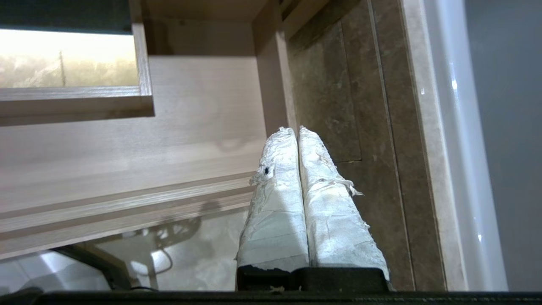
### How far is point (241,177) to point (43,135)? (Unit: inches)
approx. 14.4 in

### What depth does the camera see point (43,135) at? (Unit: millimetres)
approx. 472 mm

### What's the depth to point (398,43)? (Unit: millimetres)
approx. 420 mm

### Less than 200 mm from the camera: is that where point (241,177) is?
no

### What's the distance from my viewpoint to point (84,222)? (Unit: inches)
approx. 15.1 in

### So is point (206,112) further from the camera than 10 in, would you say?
yes

